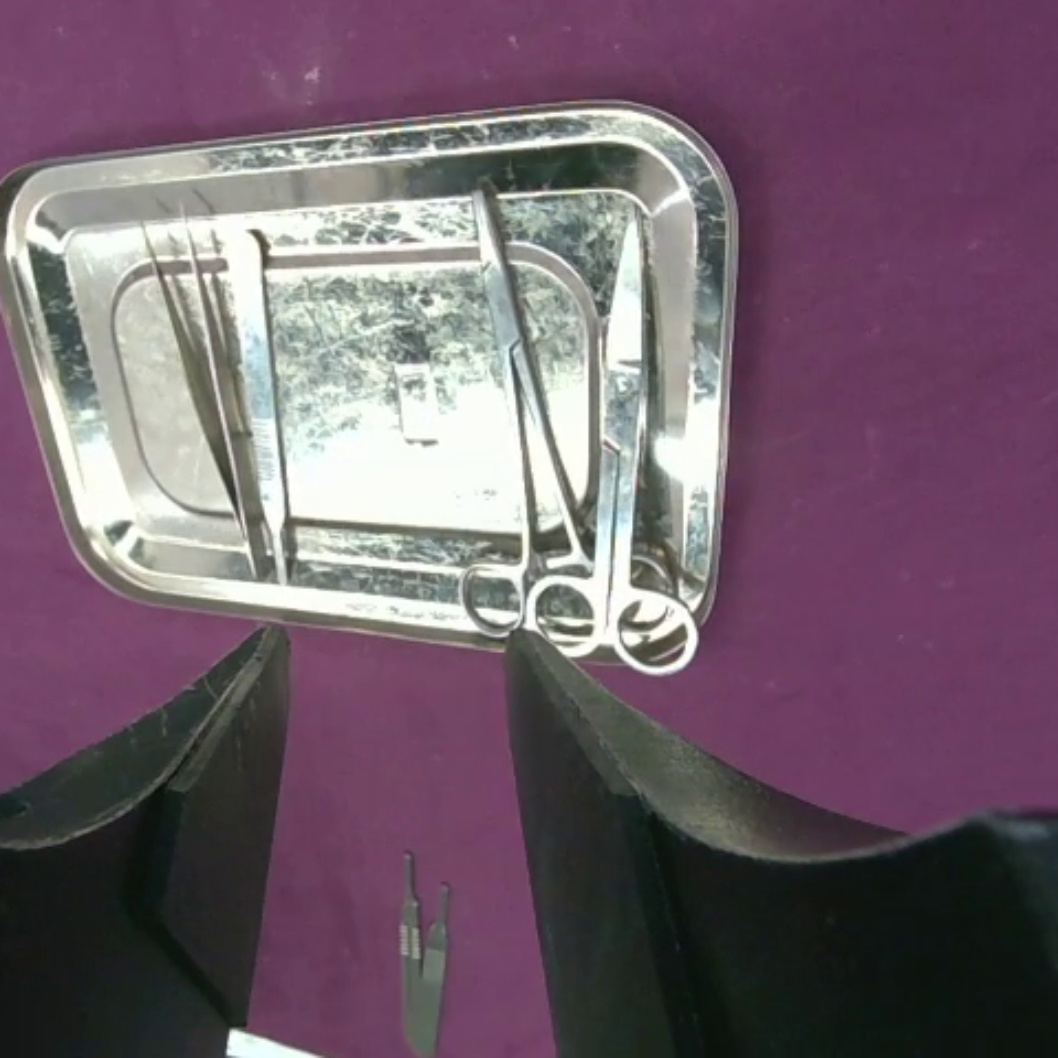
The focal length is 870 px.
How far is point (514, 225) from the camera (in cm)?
24.2
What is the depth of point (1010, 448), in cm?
22.0
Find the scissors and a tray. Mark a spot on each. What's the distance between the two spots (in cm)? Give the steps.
Scissors: at (629, 611), depth ≈ 27.9 cm
Tray: at (402, 497), depth ≈ 29.5 cm
Difference in the image plane ≈ 8.2 cm
Depth difference = 29.5 - 27.9 = 1.6 cm
Straight-line distance = sqrt(difference in the image plane^2 + depth difference^2) = sqrt(8.2^2 + 1.6^2) = 8.4 cm
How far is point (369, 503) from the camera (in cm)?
30.1
